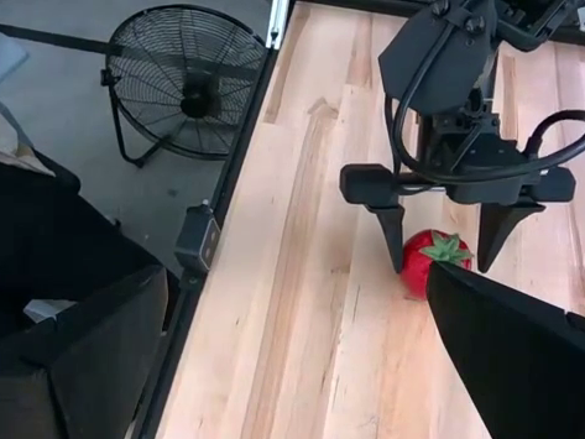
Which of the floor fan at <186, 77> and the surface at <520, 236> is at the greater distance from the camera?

the floor fan at <186, 77>

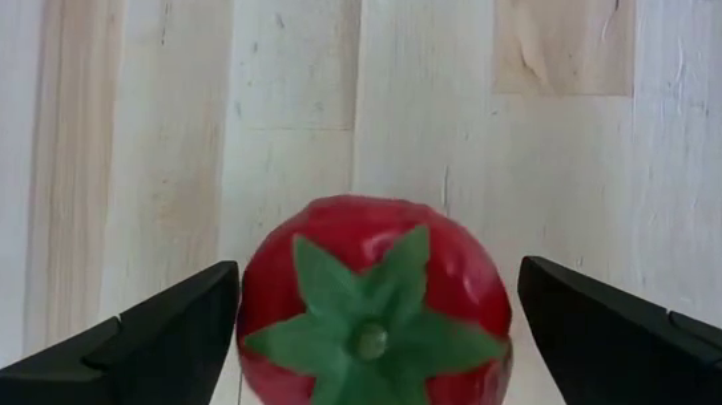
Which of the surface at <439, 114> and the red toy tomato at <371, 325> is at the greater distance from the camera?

the surface at <439, 114>

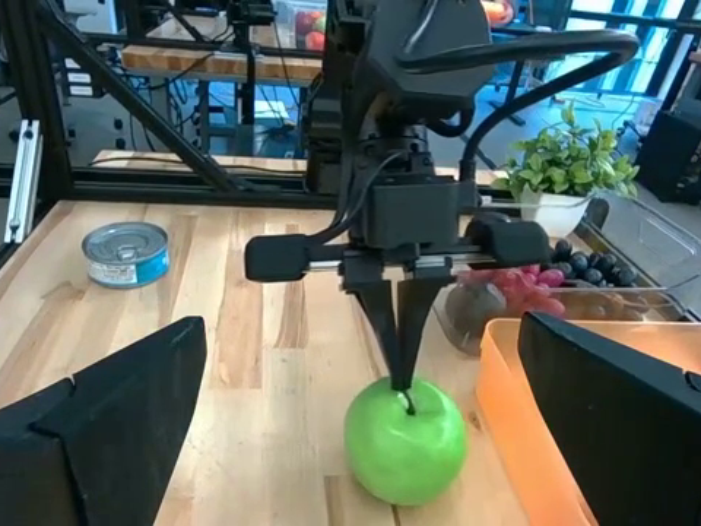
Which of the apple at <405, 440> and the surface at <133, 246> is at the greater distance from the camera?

the surface at <133, 246>

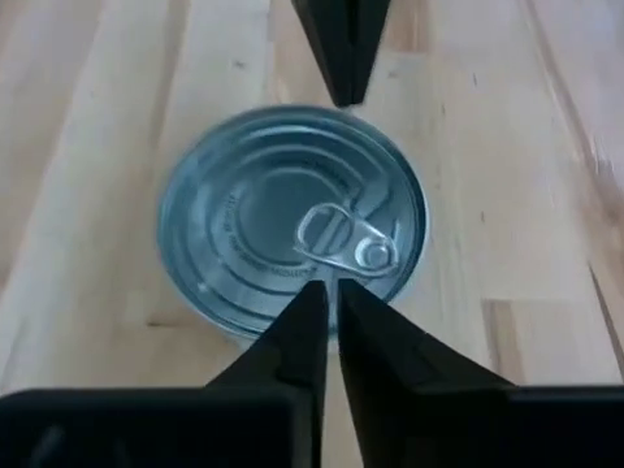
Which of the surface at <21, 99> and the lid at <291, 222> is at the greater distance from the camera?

the surface at <21, 99>

